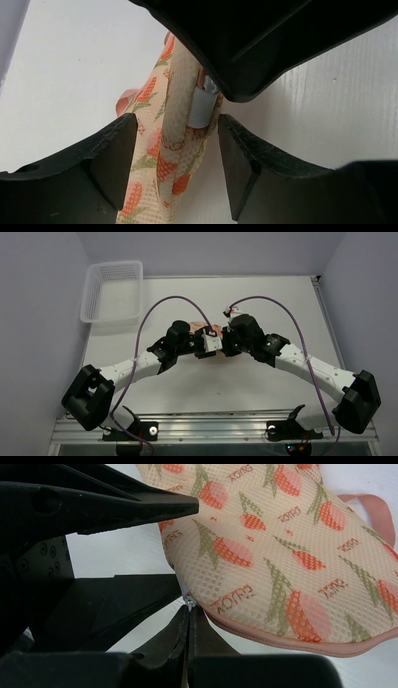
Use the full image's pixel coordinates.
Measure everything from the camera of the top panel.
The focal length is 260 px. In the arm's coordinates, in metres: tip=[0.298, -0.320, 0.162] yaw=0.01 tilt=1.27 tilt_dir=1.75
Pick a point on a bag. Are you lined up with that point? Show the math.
Bag: pixel (165, 179)
Going straight down, the gripper lands at: (176, 118)
Gap right in the picture ≈ -0.017 m
Gap up in the picture ≈ -0.033 m
Picture right, in the arm's axes = (cos(yaw), sin(yaw)) = (cos(0.01), sin(0.01)) = (1.000, 0.010)
Picture up, in the arm's axes = (-sin(yaw), cos(yaw)) = (-0.010, 1.000)
Move = gap right × picture right + gap up × picture up = -0.017 × (1.000, 0.010) + (-0.033) × (-0.010, 1.000) = (-0.017, -0.033) m
Target = tip + move = (0.298, -0.320) + (-0.017, -0.033) = (0.281, -0.353) m
Length of the move = √((-0.017)² + (-0.033)²) = 0.037 m
Lined up (within 0.02 m)? 0.037 ≥ 0.02, so no
